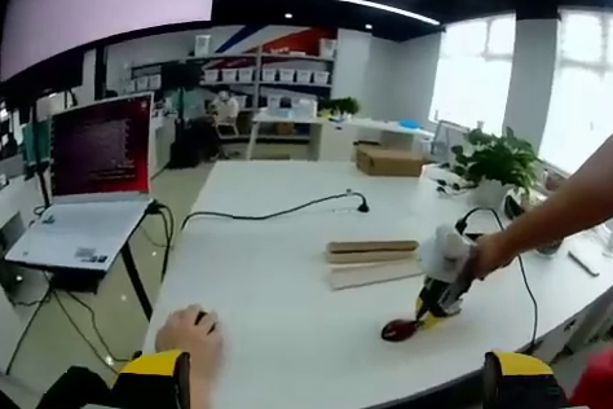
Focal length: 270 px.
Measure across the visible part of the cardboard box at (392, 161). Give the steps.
True span ≈ 33.7 cm
Edges: (356, 160), (423, 162)
Apparent span = √((423 - 356)² + (162 - 160)²) = 67 px
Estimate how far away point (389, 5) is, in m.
3.486
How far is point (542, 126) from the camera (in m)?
2.241
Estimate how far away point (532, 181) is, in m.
1.017
